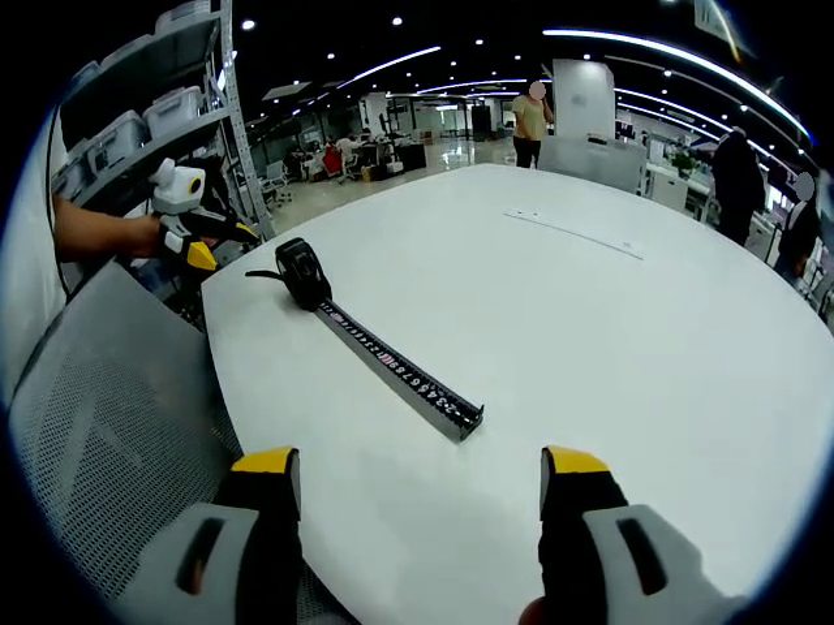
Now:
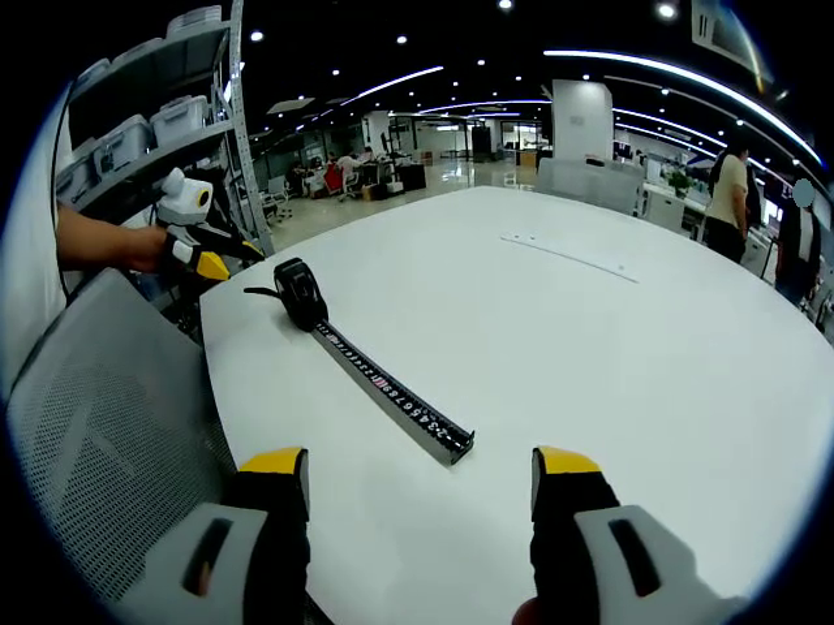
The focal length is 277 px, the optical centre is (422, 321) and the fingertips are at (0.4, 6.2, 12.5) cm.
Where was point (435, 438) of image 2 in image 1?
[444, 413]
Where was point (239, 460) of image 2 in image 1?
[245, 446]
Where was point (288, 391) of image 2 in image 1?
[293, 372]
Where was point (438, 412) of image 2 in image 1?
[446, 387]
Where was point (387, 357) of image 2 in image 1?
[391, 333]
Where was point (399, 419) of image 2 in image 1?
[406, 396]
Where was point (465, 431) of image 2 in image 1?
[474, 406]
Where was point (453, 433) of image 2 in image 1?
[462, 408]
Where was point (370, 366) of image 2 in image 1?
[376, 343]
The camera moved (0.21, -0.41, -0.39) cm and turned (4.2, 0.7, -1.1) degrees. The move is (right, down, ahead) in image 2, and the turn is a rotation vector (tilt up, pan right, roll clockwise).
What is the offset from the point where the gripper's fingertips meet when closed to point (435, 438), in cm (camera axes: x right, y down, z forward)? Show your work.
Same point in image 1: (444, 413)
Lens distortion: small
With the camera's turn undone = (444, 413) rotated by (-4.2, -0.7, 1.1) degrees = (439, 436)
Disparity in x = 439 - 435 = 4 px, too small to triangulate
Depth by eye ≈ 19.6 cm
Right of the camera ≈ 1.1 cm
Down from the camera ≈ 8.8 cm
From the fingertips = (right, down, depth) - fingertips = (1.1, 8.8, 19.6) - (0.4, 6.2, 12.5) = (0.7, 2.6, 7.1) cm
If I closed now, would that point be between the fingertips? no
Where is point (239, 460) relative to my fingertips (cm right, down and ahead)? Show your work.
Same point in image 1: (245, 446)
Lens distortion: too large to triangulate
Depth by eye ≈ 19.2 cm
Right of the camera ≈ -17.1 cm
Down from the camera ≈ 13.0 cm
From the fingertips = (right, down, depth) - fingertips = (-17.1, 13.0, 19.2) - (0.4, 6.2, 12.5) = (-17.5, 6.8, 6.7) cm
If I closed now, would that point be between the fingertips? no
